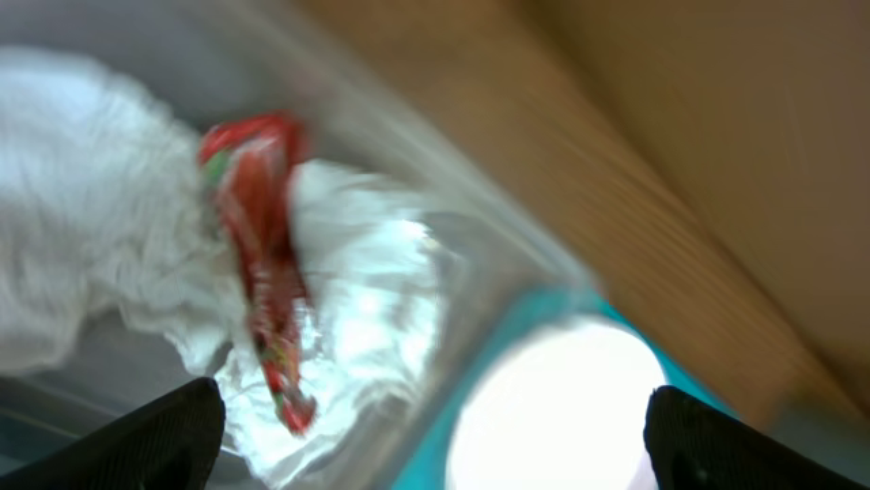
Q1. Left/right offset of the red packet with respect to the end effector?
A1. Left: 0.076 m.

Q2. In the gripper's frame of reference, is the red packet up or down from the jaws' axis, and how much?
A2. Up: 0.027 m.

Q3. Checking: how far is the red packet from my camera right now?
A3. 0.184 m.

